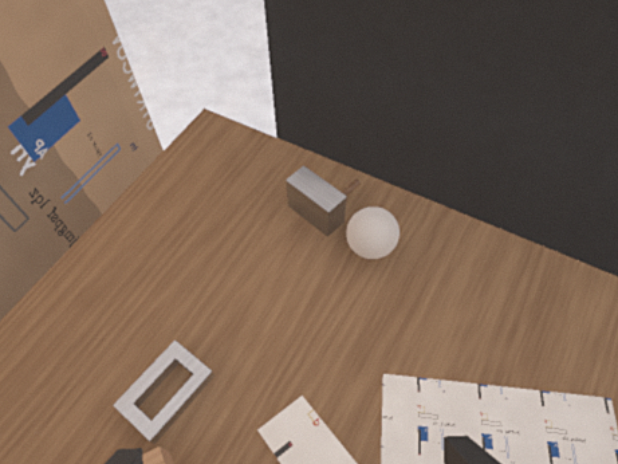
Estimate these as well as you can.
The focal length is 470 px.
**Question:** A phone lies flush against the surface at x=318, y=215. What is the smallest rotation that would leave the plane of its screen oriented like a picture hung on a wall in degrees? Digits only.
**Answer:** 0

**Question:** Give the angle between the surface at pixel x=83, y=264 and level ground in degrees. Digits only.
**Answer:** 0

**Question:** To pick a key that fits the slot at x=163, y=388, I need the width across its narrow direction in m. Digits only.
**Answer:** 0.026

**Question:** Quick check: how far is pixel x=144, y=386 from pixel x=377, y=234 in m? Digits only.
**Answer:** 0.277

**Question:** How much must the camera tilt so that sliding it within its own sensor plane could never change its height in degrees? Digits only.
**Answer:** 34

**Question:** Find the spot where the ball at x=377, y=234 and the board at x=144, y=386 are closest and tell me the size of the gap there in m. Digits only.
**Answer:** 0.195

